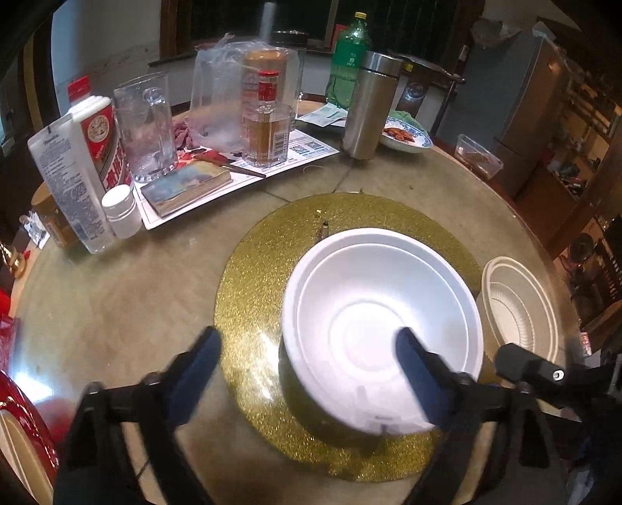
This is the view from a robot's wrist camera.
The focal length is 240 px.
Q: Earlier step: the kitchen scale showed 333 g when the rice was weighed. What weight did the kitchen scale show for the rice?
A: The scale showed 333 g for the rice.
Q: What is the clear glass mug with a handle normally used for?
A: Holding drinks
Q: What's the distance to the point at (x=168, y=148) from the camera position? Report lengths in centimetres.
A: Around 24 cm
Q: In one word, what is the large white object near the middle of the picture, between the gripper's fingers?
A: Bowl
Q: camera distance: the round gold mat at (x=257, y=280) less than the steel flask at (x=369, y=105)? Return a boolean.
A: True
Q: Could you figure out which of the small plastic box at (x=478, y=155) and the book at (x=187, y=187) is farther away?
A: The small plastic box
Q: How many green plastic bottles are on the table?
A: Just one
